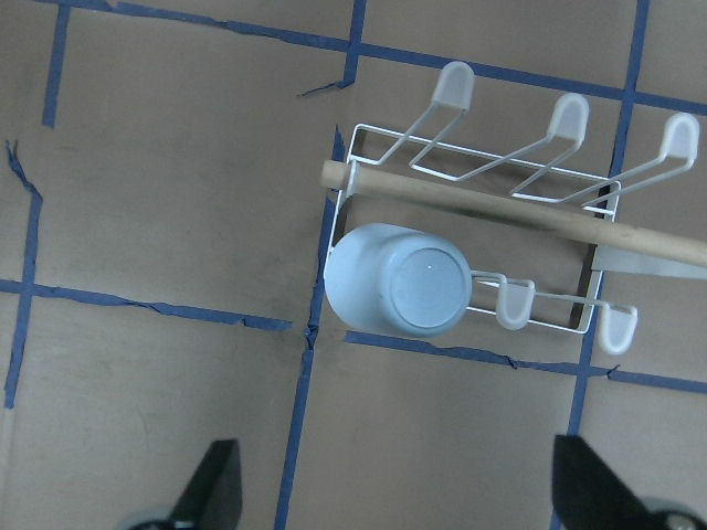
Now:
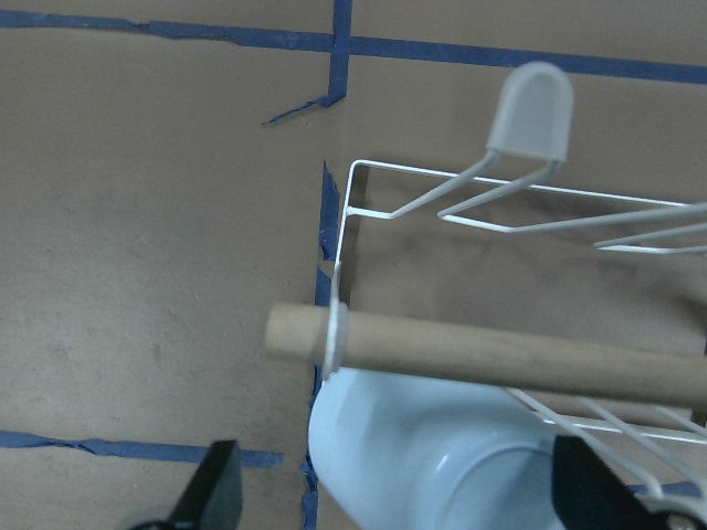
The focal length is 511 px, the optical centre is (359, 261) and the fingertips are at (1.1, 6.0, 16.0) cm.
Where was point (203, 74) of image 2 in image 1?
[260, 59]
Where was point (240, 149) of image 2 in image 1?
[280, 112]
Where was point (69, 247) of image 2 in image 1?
[157, 169]
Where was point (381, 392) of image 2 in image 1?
[367, 237]
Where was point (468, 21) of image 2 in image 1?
[439, 40]
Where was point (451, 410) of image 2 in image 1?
[403, 235]
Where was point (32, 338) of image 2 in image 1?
[124, 229]
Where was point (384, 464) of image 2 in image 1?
[368, 262]
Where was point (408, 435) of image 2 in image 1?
[381, 248]
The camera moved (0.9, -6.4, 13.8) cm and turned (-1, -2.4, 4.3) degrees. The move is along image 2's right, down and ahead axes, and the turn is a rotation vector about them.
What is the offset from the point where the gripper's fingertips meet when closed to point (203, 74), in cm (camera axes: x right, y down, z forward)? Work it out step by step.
Match in image 1: (260, 59)
Lens distortion: small
Corrected for the turn = (260, 59) rotated by (1, 2.4, -4.3) degrees = (266, 57)
Disparity in x = 266 - 203 = 63 px
Pixels from centre = 266 - 359 = -93 px
Depth = (focal length · move right - pixels from centre · move ahead) / disparity = (511 · 0.9 - (-93) · 13.8) / 63 = (459.9 - (-1283.4)) / 63 = 1743.3 / 63 = 27.7 cm
Right of the camera = (x - centre x) · depth / focal length = (203 - 359) · 27.7 / 511 = -8.5 cm
Down from the camera = (y - centre y) · depth / focal length = (74 - 261) · 27.7 / 511 = -10.1 cm
From the fingertips = (right, down, depth) - fingertips = (-8.5, -10.1, 27.7) - (1.1, 6.0, 16.0) = (-9.6, -16.1, 11.7) cm
Between the fingers? no
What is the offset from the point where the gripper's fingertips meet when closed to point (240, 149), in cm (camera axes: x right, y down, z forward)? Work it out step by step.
Match in image 1: (280, 112)
Lens distortion: small
Corrected for the turn = (280, 112) rotated by (1, 2.4, -4.3) degrees = (290, 109)
Disparity in x = 290 - 240 = 50 px
Pixels from centre = 290 - 359 = -69 px
Depth = (focal length · move right - pixels from centre · move ahead) / disparity = (511 · 0.9 - (-69) · 13.8) / 50 = (459.9 - (-952.2)) / 50 = 1412.1 / 50 = 28.2 cm
Right of the camera = (x - centre x) · depth / focal length = (240 - 359) · 28.2 / 511 = -6.6 cm
Down from the camera = (y - centre y) · depth / focal length = (149 - 261) · 28.2 / 511 = -6.2 cm
From the fingertips = (right, down, depth) - fingertips = (-6.6, -6.2, 28.2) - (1.1, 6.0, 16.0) = (-7.7, -12.2, 12.2) cm
Between the fingers? no
